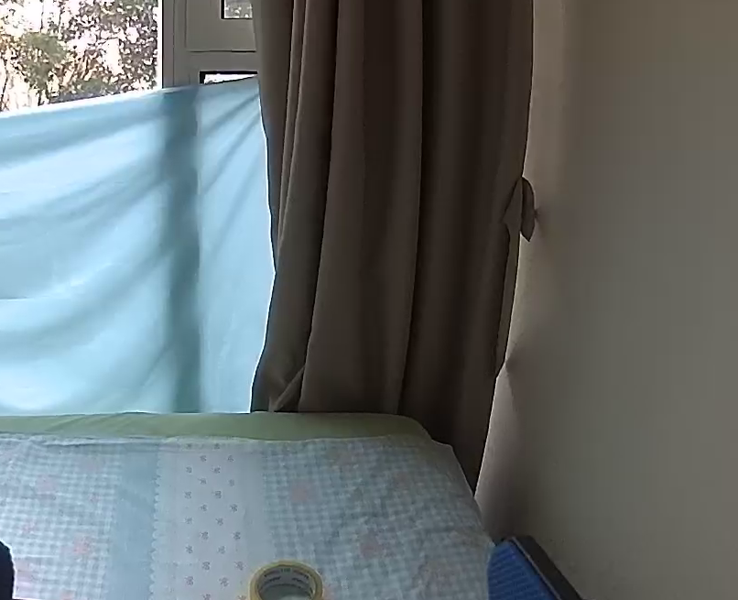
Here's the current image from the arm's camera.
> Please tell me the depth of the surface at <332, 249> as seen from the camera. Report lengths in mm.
About 981 mm from the camera.
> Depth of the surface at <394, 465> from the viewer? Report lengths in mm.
Its depth is about 967 mm.
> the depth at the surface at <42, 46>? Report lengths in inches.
Estimated at 38.2 in.
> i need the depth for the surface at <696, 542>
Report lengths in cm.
58.3 cm, roughly.
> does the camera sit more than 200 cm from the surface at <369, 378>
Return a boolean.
False
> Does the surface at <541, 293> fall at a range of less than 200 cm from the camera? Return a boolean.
True
